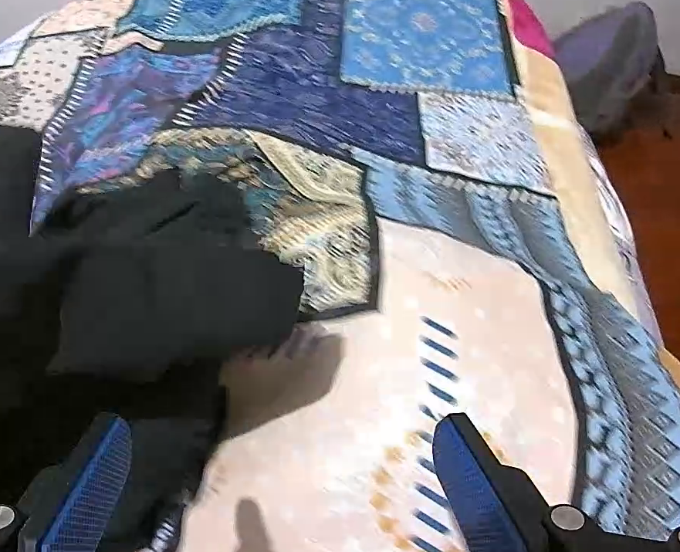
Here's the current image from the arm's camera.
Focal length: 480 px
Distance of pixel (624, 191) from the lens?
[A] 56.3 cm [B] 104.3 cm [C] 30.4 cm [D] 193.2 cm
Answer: B
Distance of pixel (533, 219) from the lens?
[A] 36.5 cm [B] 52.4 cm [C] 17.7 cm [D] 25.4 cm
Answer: A
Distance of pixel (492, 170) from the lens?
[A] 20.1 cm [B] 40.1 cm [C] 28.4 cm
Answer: B
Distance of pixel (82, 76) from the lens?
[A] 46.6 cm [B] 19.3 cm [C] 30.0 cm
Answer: A
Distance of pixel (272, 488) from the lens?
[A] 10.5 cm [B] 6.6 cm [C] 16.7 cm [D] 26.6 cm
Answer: C
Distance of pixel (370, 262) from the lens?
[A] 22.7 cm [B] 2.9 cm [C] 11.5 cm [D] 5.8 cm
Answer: A
